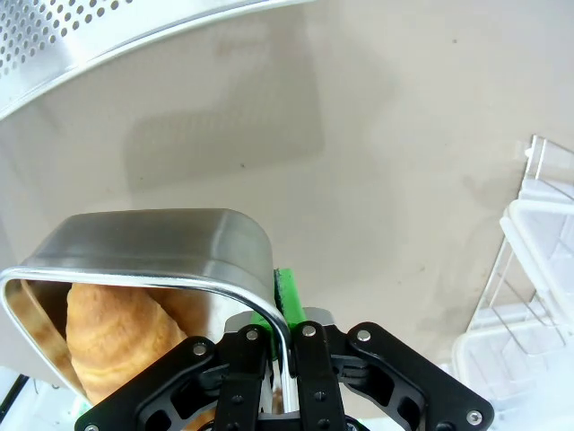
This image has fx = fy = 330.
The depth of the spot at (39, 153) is twenty-four centimetres.
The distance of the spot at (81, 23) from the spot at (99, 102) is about seven centimetres.
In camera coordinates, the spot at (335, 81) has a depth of twenty-two centimetres.
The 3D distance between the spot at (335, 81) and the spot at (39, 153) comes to twenty-seven centimetres.
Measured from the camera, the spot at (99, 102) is twenty-two centimetres away.
